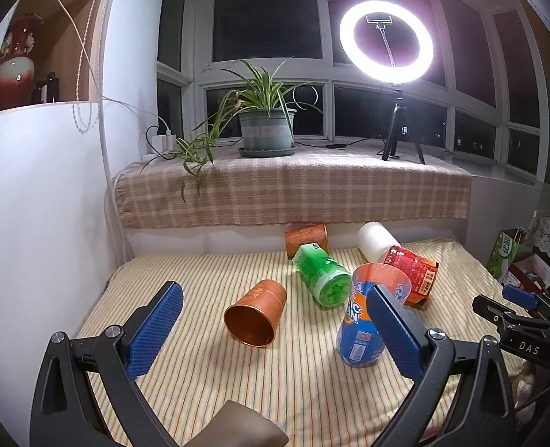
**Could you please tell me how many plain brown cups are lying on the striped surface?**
Two brown cups

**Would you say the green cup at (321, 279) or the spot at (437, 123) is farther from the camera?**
The spot at (437, 123)

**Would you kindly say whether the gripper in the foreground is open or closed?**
The gripper is open.

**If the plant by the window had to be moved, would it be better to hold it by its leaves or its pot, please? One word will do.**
Pot

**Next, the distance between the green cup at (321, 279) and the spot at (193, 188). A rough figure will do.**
About 311 millimetres

